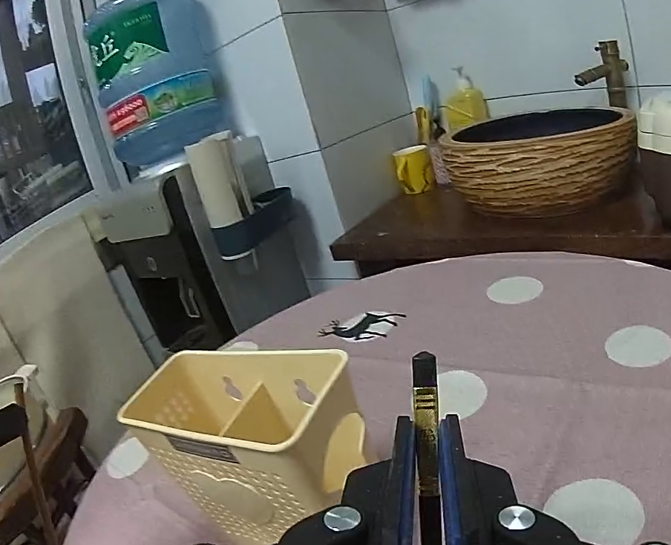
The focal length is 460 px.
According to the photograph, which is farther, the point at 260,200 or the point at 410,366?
the point at 260,200

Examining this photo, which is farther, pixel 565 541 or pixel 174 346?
pixel 174 346

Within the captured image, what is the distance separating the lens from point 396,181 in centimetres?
112.2

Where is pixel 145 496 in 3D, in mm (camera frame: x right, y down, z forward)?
(-209, 223, 407)

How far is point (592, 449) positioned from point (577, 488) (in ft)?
0.129

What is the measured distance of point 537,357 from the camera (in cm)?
40.8

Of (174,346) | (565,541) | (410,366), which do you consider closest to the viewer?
(565,541)

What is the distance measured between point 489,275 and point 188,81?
0.714m

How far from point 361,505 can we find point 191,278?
0.863m

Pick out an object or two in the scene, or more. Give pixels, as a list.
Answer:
- holder (247, 436)

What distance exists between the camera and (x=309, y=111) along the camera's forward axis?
895mm

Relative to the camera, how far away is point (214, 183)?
0.818m

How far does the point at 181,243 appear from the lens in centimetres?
85.4

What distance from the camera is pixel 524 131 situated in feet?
3.052

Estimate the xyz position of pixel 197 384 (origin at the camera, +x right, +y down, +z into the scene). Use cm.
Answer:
(-9.9, 7.5, 30.4)

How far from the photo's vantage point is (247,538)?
0.286m

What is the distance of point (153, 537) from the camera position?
350 millimetres

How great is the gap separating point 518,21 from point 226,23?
66.9cm
